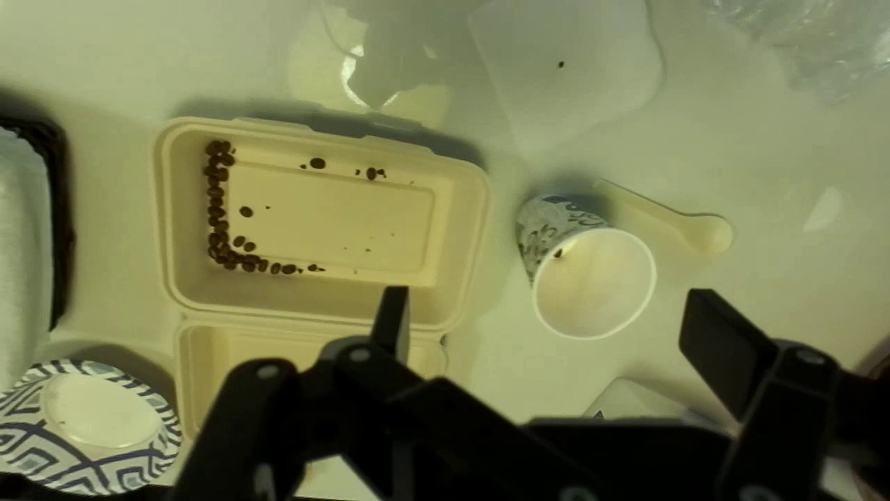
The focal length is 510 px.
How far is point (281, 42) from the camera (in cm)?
36.4
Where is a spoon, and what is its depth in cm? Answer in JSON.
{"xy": [689, 227], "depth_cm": 46.6}
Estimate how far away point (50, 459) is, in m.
0.47
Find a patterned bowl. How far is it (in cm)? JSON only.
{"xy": [98, 425], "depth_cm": 47.8}
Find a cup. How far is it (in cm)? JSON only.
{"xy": [592, 285], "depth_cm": 41.3}
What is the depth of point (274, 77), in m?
0.37
